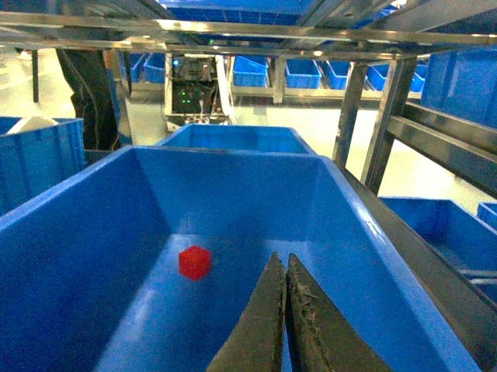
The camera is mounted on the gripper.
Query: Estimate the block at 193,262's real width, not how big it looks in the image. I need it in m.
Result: 0.050 m
